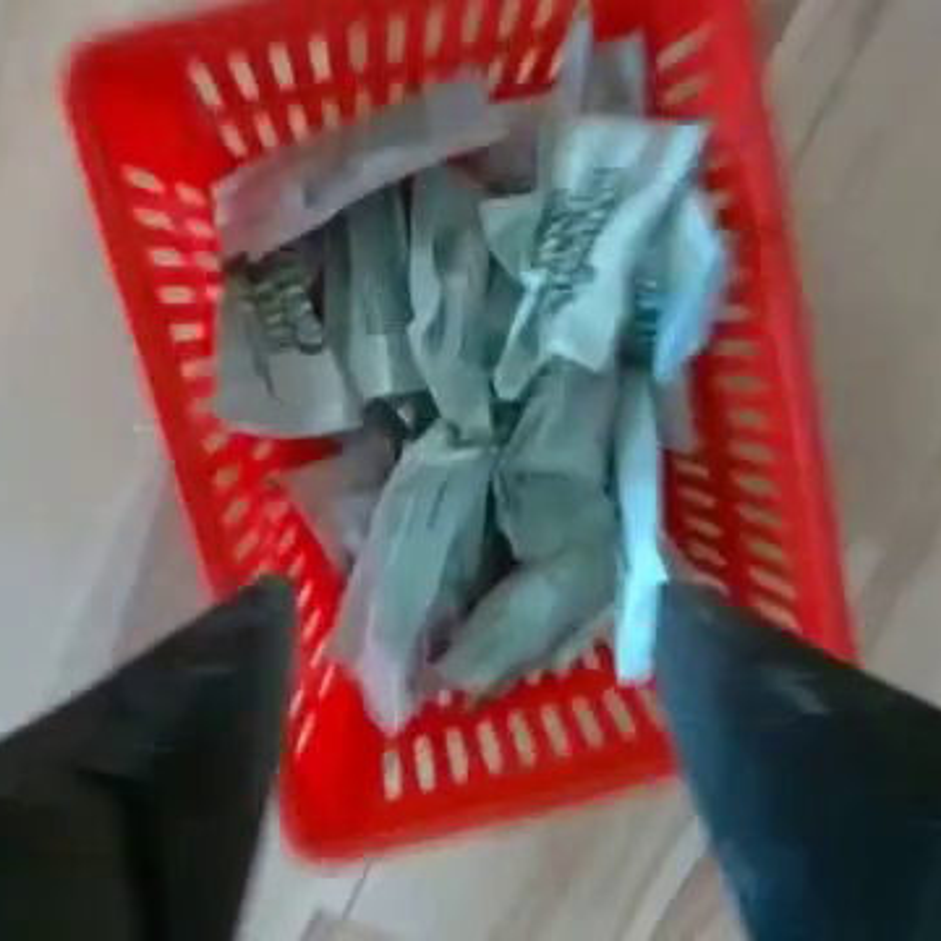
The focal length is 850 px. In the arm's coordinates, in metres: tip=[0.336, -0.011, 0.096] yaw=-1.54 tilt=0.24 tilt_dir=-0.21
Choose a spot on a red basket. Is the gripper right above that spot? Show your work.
Red basket: at (199, 90)
Where the gripper would land: (445, 538)
Gap right in the picture: about -0.043 m
Gap up in the picture: about 0.082 m
Picture right, in the arm's axes = (cos(yaw), sin(yaw)) = (cos(-1.54), sin(-1.54)) = (0.031, -1.000)
Picture up, in the arm's axes = (-sin(yaw), cos(yaw)) = (1.000, 0.031)
Move = gap right * picture right + gap up * picture up = -0.043 * (0.031, -1.000) + 0.082 * (1.000, 0.031) = (0.081, 0.046) m
Target = tip + move = (0.336, -0.011) + (0.081, 0.046) = (0.417, 0.035) m
Length of the move = sqrt(0.081^2 + 0.046^2) = 0.093 m
Lined up (within 0.02 m)? 0.093 >= 0.02, so no
